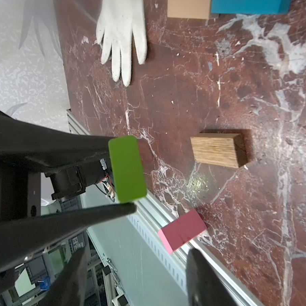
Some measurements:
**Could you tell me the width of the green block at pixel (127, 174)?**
1.5cm

